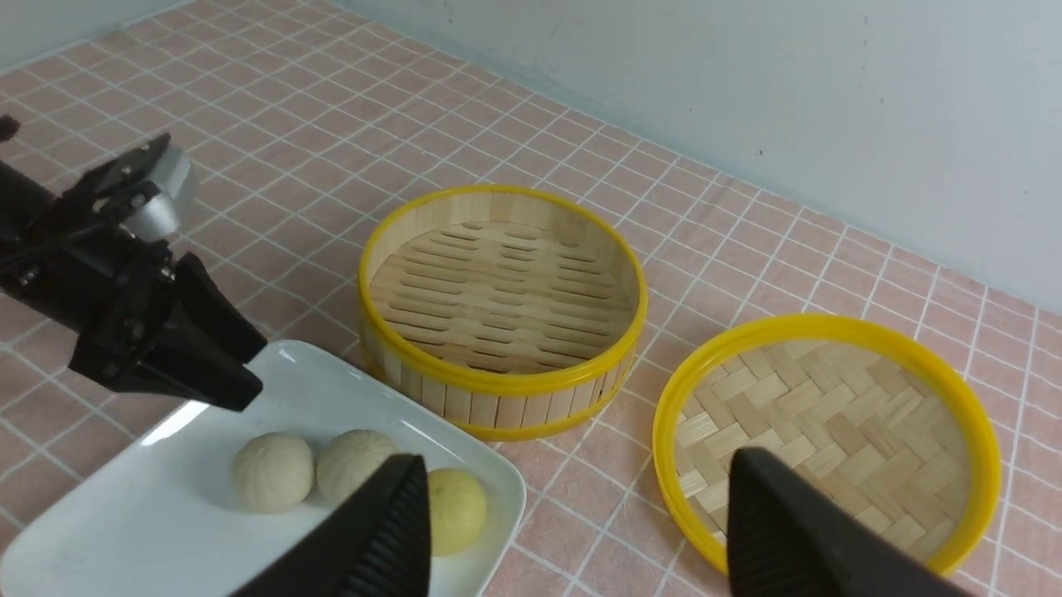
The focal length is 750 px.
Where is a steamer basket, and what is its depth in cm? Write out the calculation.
Position in the image: (503, 293)
Edge pixels: (374, 231), (624, 378)
Apparent span = √((624 - 374)² + (378 - 231)²) = 290 px
Physical span ≈ 23.0 cm
Distance from the camera = focal length · physical span / apparent span = 750 · 23.0 / 290 = 59.5 cm
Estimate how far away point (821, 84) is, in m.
0.737
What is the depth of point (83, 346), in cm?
37.7
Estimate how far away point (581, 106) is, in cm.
90.3
